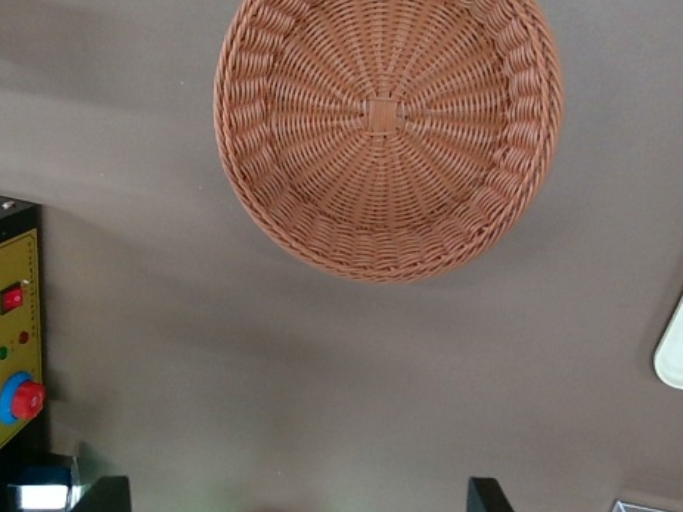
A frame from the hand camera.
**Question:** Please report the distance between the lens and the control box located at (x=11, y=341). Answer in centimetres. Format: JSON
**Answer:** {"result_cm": 59.7}

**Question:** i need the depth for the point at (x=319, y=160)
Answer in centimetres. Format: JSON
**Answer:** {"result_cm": 55.1}

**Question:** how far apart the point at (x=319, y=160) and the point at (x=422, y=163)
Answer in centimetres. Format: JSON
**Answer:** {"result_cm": 9.7}

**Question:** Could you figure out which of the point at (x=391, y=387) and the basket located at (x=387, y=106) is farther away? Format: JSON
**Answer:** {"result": "point at (x=391, y=387)"}

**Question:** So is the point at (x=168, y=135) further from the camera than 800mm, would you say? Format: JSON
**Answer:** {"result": false}

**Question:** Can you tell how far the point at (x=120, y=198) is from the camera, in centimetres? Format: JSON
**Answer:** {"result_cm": 60.5}

